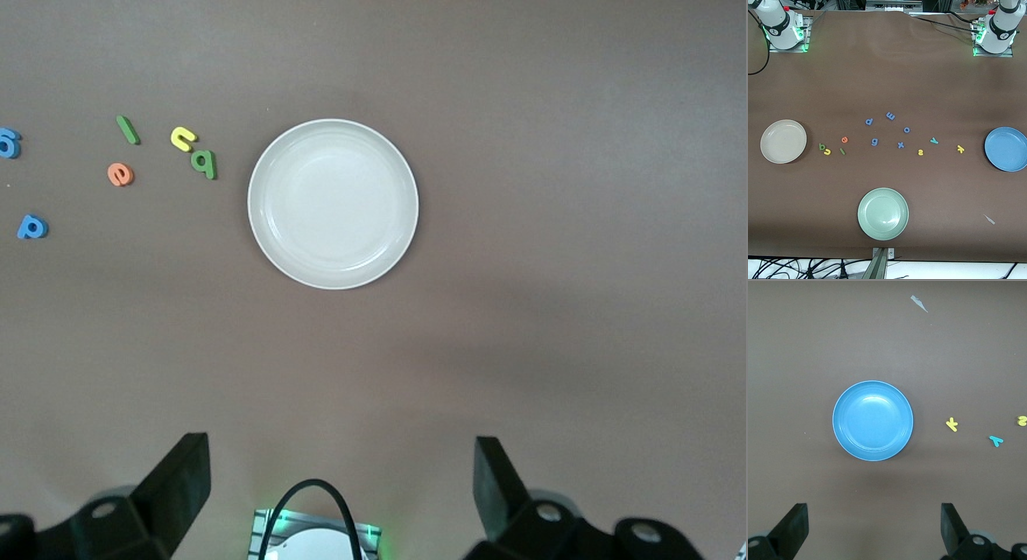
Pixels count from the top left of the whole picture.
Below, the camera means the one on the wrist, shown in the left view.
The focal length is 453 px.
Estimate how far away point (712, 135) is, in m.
0.534
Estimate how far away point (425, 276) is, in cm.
57.9
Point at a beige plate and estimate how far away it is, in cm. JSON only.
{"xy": [334, 202], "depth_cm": 54.6}
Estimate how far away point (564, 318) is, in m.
0.598
